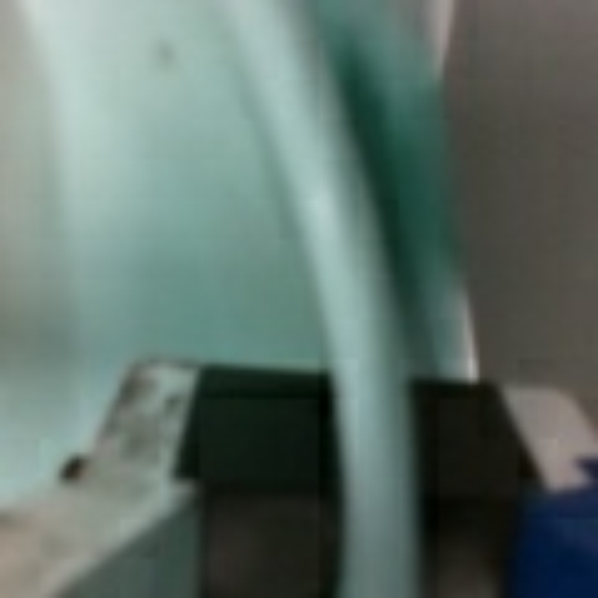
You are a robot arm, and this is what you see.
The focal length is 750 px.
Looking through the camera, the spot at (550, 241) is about 0.15 m away.
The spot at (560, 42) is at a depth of 0.14 m.
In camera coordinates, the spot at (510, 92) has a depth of 0.14 m.
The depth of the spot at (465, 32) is 0.14 m.
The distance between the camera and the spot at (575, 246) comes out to 0.15 m.
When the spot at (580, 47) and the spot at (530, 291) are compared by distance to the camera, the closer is the spot at (580, 47).
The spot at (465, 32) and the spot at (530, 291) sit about 0.05 m from each other.
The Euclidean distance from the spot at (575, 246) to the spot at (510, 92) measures 0.03 m.
